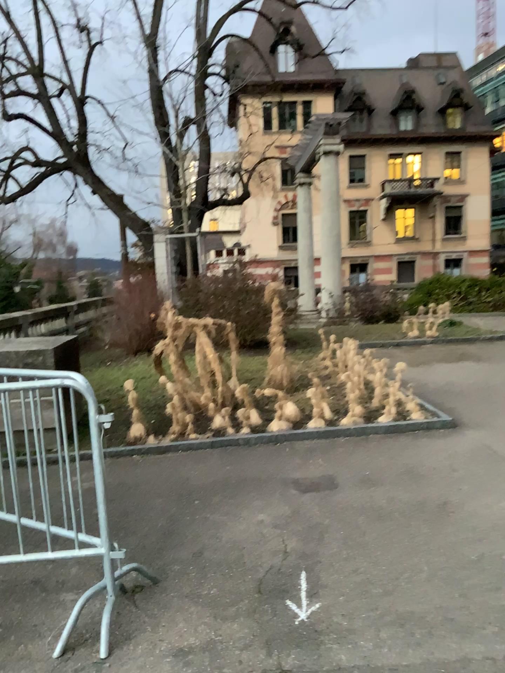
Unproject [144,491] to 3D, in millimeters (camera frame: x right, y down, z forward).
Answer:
(-783, 1193, 4098)

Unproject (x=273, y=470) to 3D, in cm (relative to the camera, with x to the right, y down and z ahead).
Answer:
(18, 112, 443)

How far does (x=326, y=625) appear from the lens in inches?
94.4

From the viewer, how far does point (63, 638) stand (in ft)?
7.89

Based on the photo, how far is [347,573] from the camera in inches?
110

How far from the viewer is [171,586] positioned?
2793 mm

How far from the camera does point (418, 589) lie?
260 centimetres

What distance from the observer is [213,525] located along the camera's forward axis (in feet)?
11.3

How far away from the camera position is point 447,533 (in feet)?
10.2

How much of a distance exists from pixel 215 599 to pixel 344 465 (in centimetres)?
203

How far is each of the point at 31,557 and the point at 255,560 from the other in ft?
3.76

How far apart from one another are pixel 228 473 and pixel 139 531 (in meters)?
1.11

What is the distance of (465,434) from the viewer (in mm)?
4992

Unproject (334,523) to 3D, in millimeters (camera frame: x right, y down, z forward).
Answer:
(501, 1178, 3389)

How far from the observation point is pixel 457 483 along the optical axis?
12.6 feet
